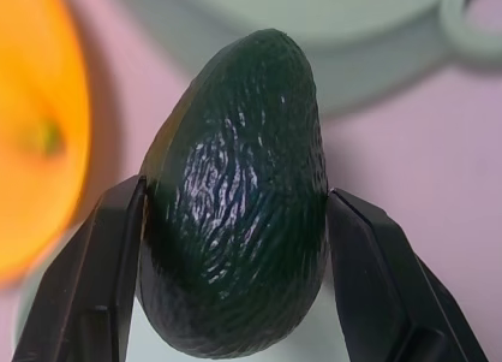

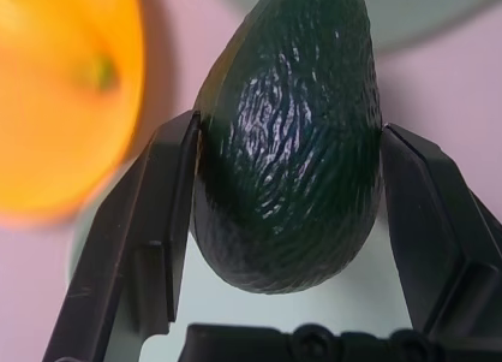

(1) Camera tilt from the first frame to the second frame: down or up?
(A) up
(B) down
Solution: B
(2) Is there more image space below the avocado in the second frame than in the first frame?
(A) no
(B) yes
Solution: B
